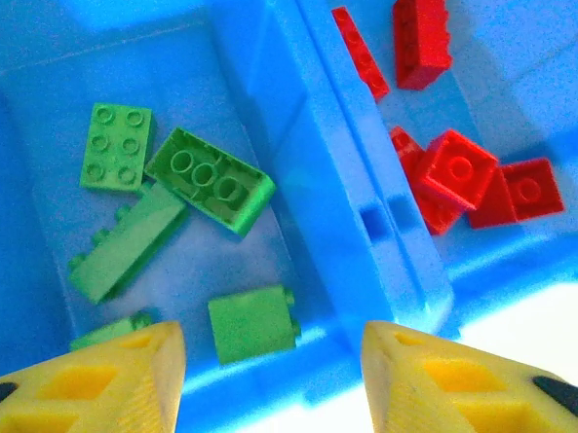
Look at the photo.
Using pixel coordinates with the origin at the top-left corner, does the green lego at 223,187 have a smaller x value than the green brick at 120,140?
no

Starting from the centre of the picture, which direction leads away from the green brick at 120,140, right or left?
right

